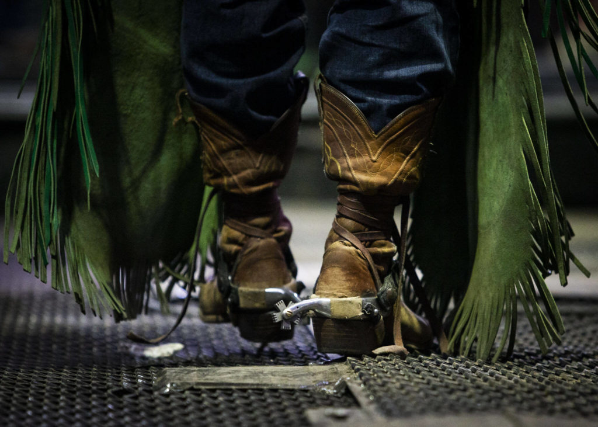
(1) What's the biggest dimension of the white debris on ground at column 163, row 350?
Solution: roughly 51 mm
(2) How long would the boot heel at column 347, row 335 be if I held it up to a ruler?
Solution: roughly 75 mm
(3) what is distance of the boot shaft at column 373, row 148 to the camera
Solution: roughly 935 mm
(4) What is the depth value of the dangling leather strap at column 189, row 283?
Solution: roughly 1086 mm
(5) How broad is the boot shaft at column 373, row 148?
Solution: roughly 116 mm
